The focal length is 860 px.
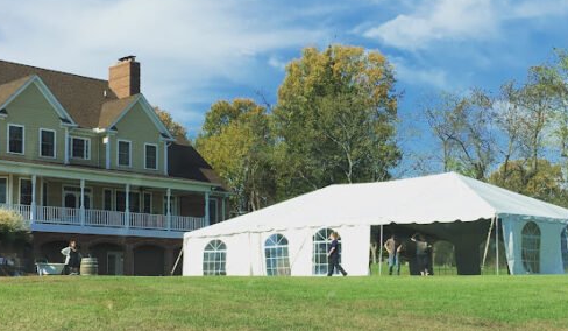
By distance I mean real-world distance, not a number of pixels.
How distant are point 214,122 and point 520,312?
5486 centimetres

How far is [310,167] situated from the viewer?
53.6 meters

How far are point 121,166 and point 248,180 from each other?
15.1 m

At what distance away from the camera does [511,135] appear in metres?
54.3

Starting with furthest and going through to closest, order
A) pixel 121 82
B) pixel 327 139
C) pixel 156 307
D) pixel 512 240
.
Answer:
pixel 327 139 > pixel 121 82 > pixel 512 240 > pixel 156 307

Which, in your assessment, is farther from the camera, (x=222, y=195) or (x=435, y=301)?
(x=222, y=195)

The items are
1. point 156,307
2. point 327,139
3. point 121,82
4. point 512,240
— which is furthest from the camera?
point 327,139

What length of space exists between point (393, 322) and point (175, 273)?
31.2m

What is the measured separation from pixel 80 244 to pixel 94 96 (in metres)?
9.50

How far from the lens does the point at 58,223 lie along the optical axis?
37.2 m

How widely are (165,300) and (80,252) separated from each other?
24996 millimetres

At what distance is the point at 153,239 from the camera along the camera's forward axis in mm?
41212

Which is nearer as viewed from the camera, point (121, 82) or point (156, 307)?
point (156, 307)

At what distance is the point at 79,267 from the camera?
96.7 ft

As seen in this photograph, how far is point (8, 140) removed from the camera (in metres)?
37.4

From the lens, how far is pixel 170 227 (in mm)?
42258

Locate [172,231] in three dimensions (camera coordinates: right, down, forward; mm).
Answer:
(-5449, 3224, 42289)

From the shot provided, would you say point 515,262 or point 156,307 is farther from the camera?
point 515,262

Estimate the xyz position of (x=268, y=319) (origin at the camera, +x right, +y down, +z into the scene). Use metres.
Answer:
(-0.22, 2.15, 12.01)

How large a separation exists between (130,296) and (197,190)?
100ft

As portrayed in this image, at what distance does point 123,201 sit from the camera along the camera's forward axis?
140ft

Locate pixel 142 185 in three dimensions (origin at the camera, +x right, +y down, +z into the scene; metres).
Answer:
(-6.91, 0.99, 42.17)

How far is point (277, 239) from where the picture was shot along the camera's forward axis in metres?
31.6
